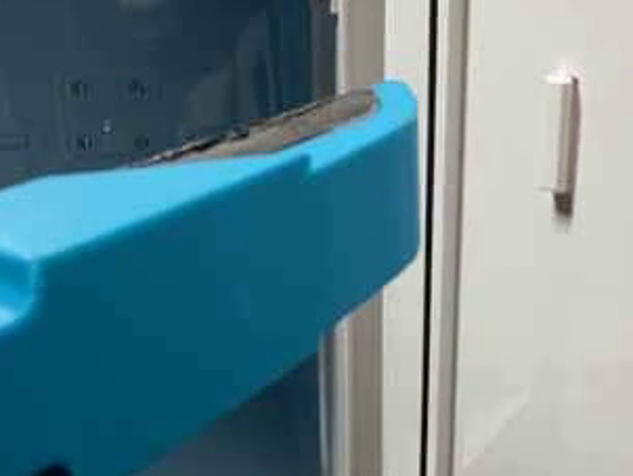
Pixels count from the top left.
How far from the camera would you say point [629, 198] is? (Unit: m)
0.247 metres
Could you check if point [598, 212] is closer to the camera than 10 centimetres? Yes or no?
No
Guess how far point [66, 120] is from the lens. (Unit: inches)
20.8 inches
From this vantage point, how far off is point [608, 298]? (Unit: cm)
26.0 centimetres
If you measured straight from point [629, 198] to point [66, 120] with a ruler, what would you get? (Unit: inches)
14.2 inches
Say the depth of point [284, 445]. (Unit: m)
0.507 metres
